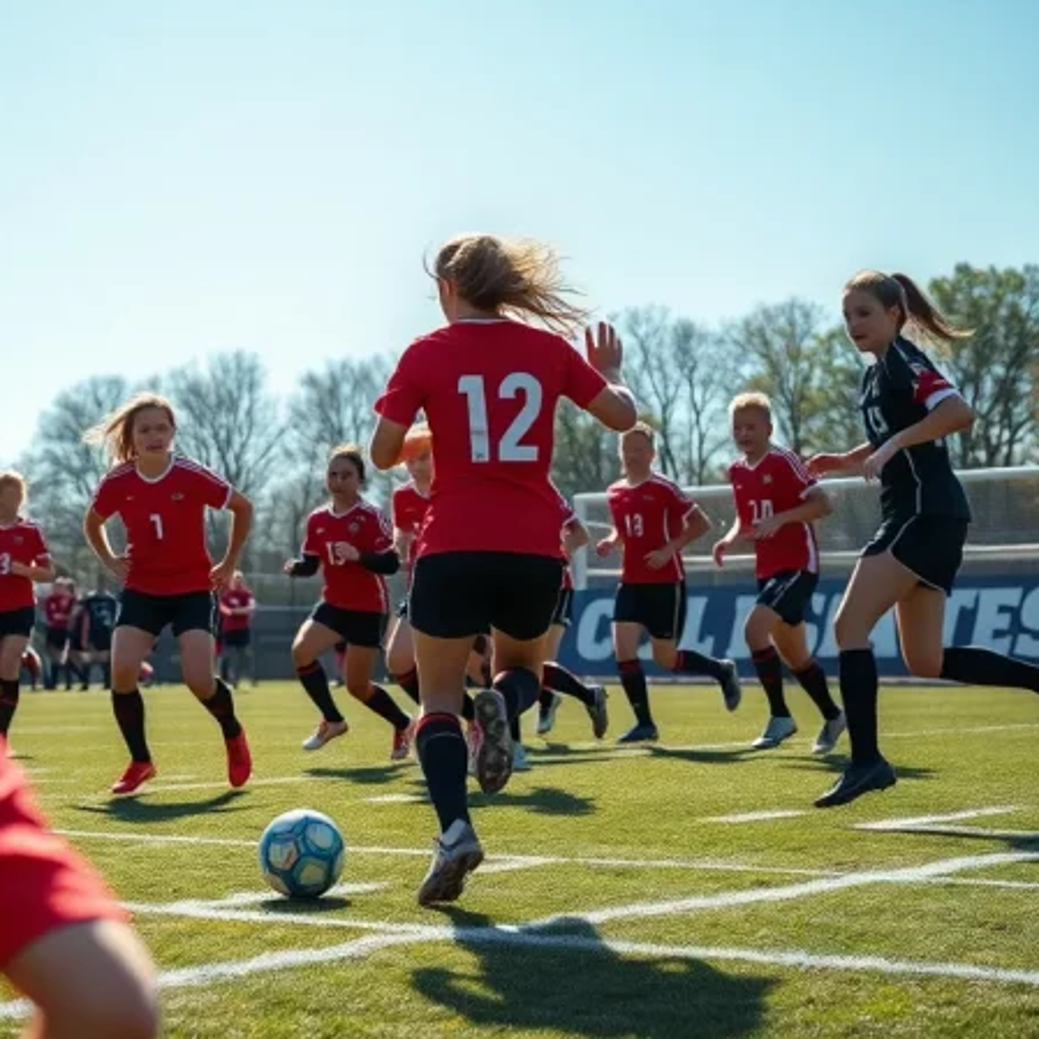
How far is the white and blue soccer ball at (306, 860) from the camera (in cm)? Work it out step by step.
Opposite edges: (301, 809), (301, 900)
Physical span ~ 29.4 cm
Span in the image = 900 - 809 = 91 px
Focal length ~ 1840 px
Distance = focal length * physical span / span in the image = 1840 * 29.4 / 91 = 594.5 cm
